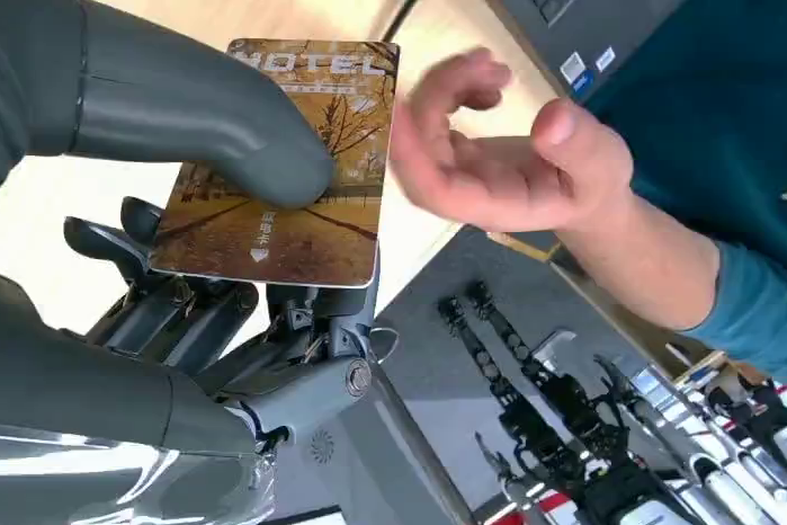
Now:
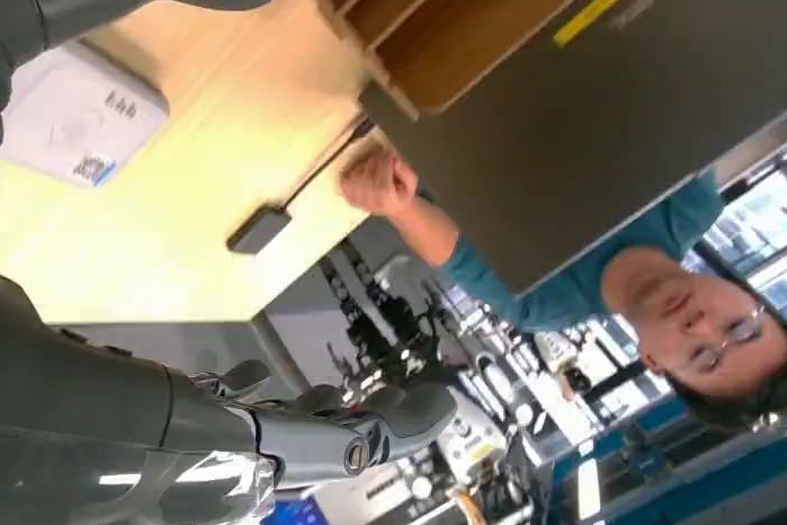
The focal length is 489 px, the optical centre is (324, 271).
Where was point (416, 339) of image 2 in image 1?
[594, 431]
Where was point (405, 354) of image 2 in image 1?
[585, 454]
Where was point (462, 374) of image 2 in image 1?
[667, 484]
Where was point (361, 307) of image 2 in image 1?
[518, 388]
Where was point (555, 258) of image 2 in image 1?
out of view
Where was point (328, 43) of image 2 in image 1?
out of view
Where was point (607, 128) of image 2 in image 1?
out of view
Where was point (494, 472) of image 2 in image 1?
out of view
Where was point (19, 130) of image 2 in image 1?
out of view
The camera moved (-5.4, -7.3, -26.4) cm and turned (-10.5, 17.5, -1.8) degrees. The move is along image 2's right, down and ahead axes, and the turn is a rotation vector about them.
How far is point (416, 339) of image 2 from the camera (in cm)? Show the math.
In image 1: (594, 431)
Lens distortion: small
Corrected for the turn = (594, 431) rotated by (10.5, -17.5, 1.8) degrees = (413, 330)
Shift in y = 330 − 339 = -9 px, too small to triangulate
Depth ≈ 238.4 cm
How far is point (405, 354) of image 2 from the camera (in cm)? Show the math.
In image 1: (585, 454)
Lens distortion: small
Corrected for the turn = (585, 454) rotated by (10.5, -17.5, 1.8) degrees = (404, 349)
Shift in y = 349 − 354 = -5 px, too small to triangulate
Depth ≈ 236.6 cm
